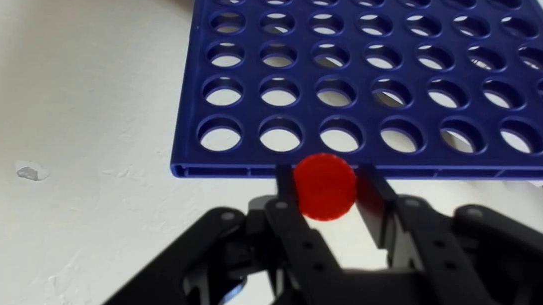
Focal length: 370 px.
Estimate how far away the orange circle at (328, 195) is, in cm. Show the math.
True span ≈ 3.0 cm
Edges: (320, 153), (333, 219)
Apparent span = √((333 − 320)² + (219 − 153)²) = 67 px
Depth = focal length × true span ÷ apparent span = 370 × 3.0 ÷ 67 = 16.6 cm
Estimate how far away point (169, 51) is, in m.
0.373
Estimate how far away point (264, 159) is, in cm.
19.7
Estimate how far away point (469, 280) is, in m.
0.082
